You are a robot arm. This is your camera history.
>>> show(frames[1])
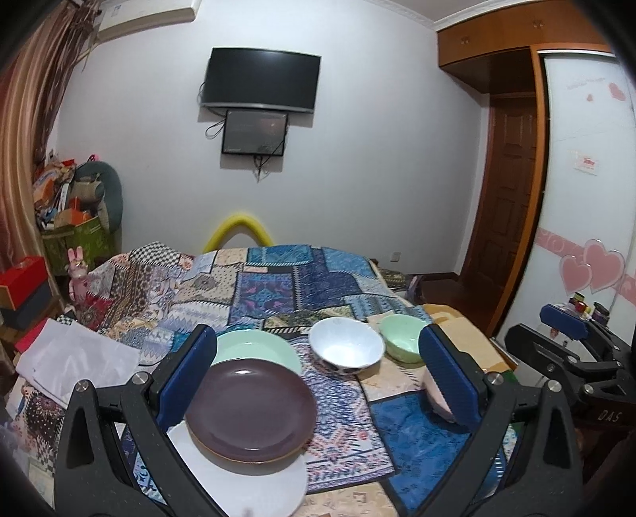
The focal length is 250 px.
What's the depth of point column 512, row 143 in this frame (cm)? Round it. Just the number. 149
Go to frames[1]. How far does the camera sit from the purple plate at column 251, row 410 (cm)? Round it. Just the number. 30
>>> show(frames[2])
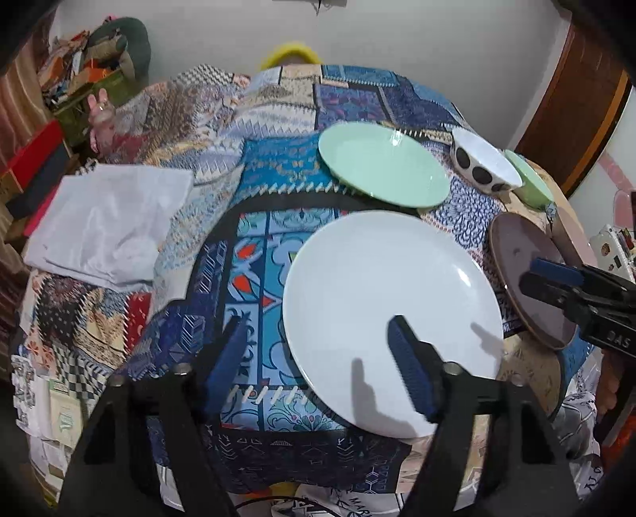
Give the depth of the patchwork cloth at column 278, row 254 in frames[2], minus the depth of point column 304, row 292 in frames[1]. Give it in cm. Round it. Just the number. -59
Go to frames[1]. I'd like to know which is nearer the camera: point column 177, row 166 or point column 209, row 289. point column 209, row 289
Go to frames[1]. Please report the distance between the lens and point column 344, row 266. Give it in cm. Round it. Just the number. 91
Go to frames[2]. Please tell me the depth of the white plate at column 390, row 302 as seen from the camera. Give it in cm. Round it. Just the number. 19
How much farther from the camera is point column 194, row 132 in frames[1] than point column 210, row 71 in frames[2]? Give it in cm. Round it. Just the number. 67
